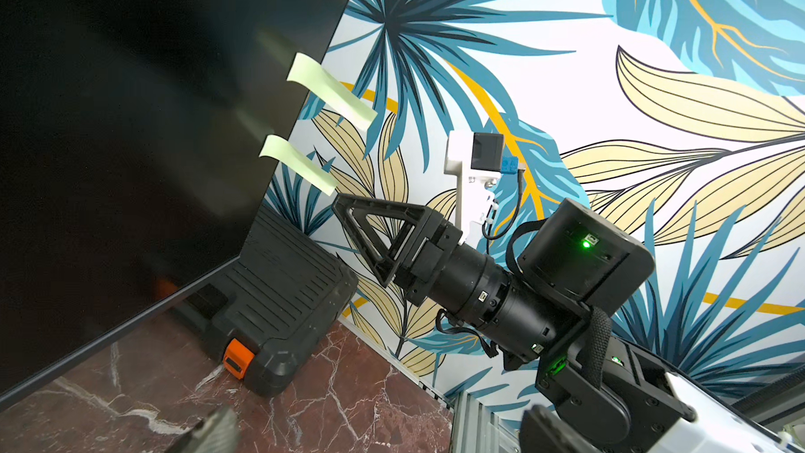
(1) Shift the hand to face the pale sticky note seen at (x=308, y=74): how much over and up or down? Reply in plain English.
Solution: To face the pale sticky note seen at (x=308, y=74) head-on, the hand should translate 5.1 cm to the left and 9.6 cm up.
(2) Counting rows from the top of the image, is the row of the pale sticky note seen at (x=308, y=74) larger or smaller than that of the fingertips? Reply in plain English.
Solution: The row number is smaller for the pale sticky note seen at (x=308, y=74).
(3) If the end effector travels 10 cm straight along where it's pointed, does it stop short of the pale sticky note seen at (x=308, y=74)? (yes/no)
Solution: Yes
